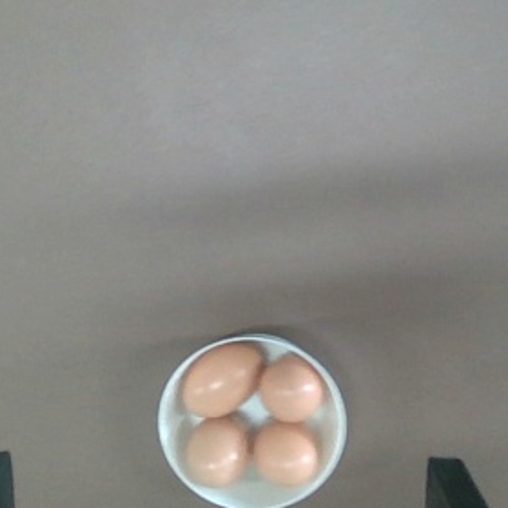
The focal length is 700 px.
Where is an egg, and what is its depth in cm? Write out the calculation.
Location: (222, 378)
Opposite edges: (190, 411), (255, 345)
Apparent span = √((255 − 190)² + (411 − 345)²) = 93 px
Actual span ≈ 6.0 cm
Depth = focal length × actual span ÷ apparent span = 700 × 6.0 ÷ 93 = 45.2 cm
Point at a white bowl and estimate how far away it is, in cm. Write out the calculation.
Location: (254, 496)
Opposite edges: (158, 422), (345, 422)
Apparent span = 345 − 158 = 187 px
Actual span ≈ 12.3 cm
Depth = focal length × actual span ÷ apparent span = 700 × 12.3 ÷ 187 = 46.0 cm
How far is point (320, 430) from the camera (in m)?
0.47
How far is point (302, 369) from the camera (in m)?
0.45
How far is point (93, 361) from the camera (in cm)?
49.6
